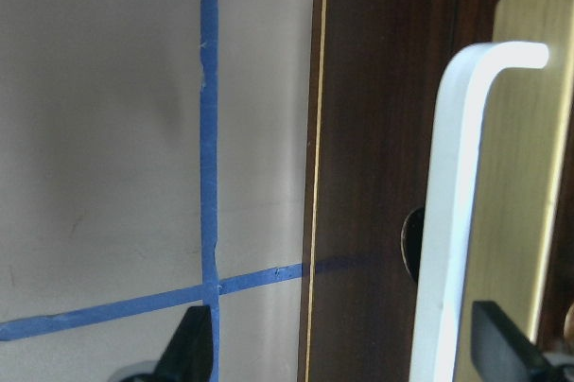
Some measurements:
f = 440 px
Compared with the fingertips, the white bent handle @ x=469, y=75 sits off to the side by 3.5 centimeters right.
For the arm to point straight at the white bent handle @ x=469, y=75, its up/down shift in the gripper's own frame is 8.4 centimeters up.
